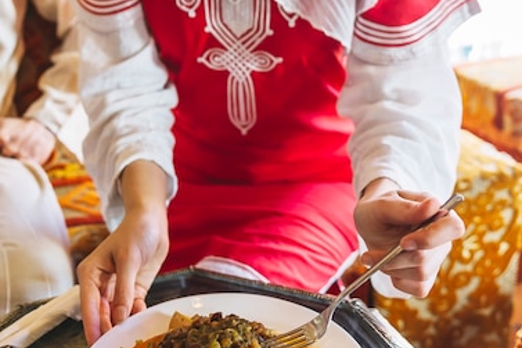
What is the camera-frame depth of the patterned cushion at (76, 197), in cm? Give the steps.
Edge pixels: (58, 143), (92, 250)
Real size parallel to the image plane ≈ 24.3 cm
Size in pixels = √((92 − 58)² + (250 − 143)²) = 112 px
Focal length ≈ 800 px
Depth = focal length × real size ÷ size in pixels = 800 × 24.3 ÷ 112 = 173.6 cm
